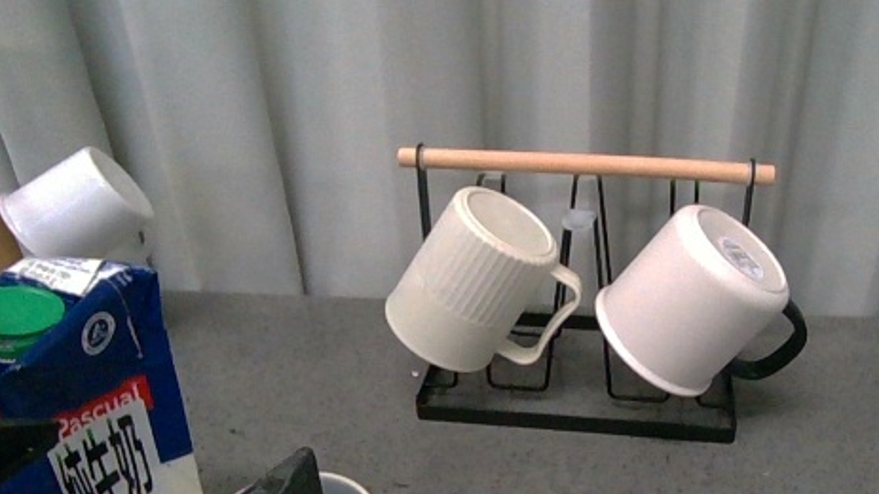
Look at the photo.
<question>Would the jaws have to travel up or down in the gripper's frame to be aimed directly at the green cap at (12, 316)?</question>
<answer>down</answer>
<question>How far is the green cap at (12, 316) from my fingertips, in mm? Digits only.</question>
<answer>257</answer>
